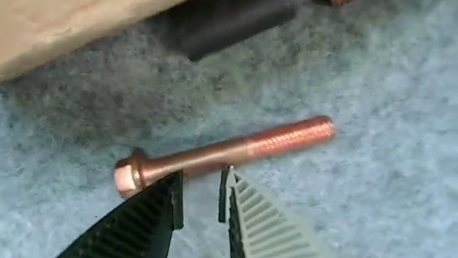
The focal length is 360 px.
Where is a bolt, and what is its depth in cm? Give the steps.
Pixel: (226, 153)
Edges: (114, 178), (330, 119)
Apparent span = √((330 - 114)² + (178 - 119)²) = 224 px
Real span ≈ 7.7 cm
Distance = focal length × real span / apparent span = 360 × 7.7 / 224 = 12.4 cm
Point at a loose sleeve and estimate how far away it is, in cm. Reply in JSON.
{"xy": [237, 9], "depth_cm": 10.2}
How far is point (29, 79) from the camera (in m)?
0.126
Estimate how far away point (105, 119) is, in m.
0.130
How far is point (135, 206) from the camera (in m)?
0.108
